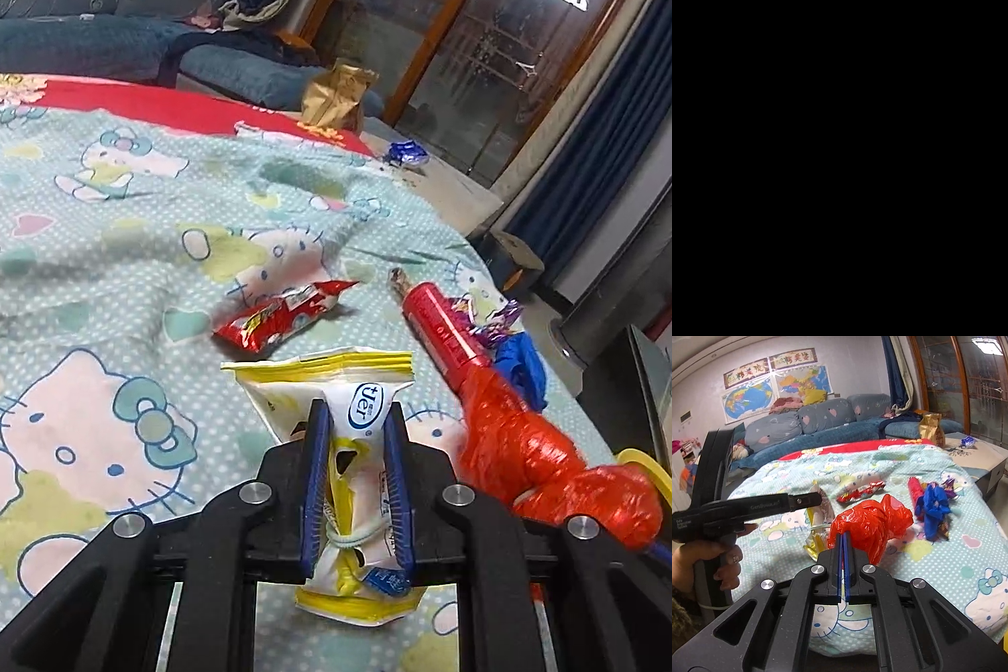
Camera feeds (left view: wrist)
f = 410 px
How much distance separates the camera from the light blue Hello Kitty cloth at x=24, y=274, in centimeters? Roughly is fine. Approximately 16 cm.
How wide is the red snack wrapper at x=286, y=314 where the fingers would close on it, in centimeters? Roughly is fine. Approximately 3 cm.
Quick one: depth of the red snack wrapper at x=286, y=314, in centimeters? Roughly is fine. Approximately 25 cm.
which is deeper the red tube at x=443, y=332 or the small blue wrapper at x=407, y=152 The small blue wrapper.
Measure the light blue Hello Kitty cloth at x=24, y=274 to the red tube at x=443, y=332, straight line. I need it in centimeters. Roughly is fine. Approximately 27 cm.
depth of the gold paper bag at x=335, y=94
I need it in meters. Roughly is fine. Approximately 0.95 m.
